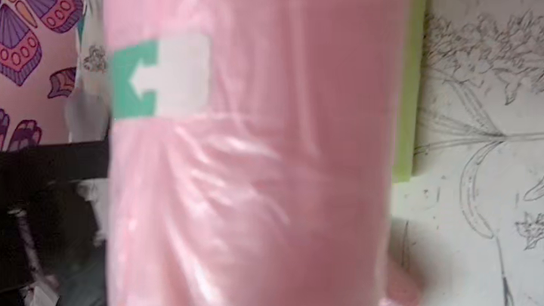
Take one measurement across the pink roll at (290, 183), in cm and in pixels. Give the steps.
Actual size ≈ 3.8 cm
Edges: (112, 183), (388, 183)
Apparent size = 388 - 112 = 276 px
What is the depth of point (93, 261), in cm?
18.3
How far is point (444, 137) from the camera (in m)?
0.299
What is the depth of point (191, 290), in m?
0.062
